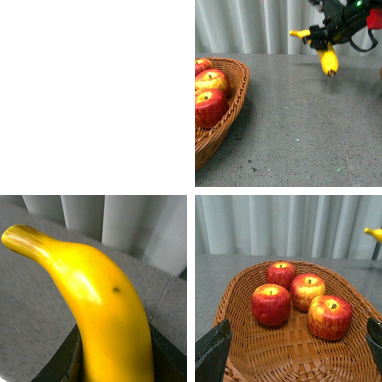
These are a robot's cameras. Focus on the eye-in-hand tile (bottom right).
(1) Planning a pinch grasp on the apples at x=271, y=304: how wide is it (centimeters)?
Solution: 6.5
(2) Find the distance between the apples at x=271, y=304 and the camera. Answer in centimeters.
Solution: 25.5
